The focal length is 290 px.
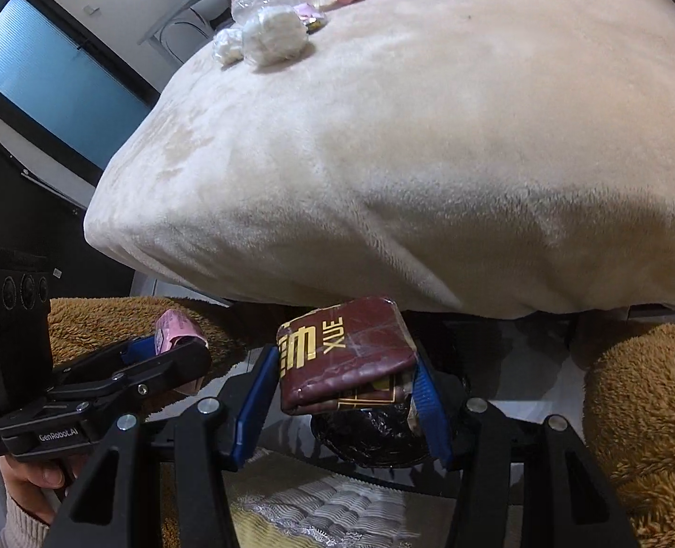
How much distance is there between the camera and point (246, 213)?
15.0 centimetres

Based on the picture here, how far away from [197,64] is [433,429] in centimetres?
51.6

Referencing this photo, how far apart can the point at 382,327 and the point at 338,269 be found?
0.225 ft

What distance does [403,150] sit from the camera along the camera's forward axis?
0.363 feet

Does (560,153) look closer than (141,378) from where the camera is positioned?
Yes

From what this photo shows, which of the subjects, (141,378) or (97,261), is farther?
(97,261)

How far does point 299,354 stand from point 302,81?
156 mm

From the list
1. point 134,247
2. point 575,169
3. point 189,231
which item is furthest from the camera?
point 134,247

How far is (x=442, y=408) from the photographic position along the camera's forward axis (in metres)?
0.08

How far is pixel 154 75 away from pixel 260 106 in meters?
1.79

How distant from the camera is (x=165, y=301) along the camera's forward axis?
347 mm

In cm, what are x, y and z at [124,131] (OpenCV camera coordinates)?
(-114.7, -77.3, 109.4)

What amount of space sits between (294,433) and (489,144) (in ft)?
2.07

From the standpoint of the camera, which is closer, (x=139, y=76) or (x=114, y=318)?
(x=114, y=318)

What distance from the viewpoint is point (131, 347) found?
16.1cm

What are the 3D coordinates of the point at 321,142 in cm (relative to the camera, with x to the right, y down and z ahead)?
(-0.8, -6.2, 12.7)

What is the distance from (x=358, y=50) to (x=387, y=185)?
0.344ft

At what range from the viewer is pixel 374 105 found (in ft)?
0.39

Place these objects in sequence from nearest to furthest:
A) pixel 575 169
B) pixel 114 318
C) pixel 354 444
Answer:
pixel 575 169, pixel 114 318, pixel 354 444

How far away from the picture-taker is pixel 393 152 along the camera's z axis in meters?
0.11

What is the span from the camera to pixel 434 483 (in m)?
0.40

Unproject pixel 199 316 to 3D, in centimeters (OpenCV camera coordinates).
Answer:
(-19.0, 5.7, 36.3)

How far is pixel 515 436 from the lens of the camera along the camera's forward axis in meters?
0.06
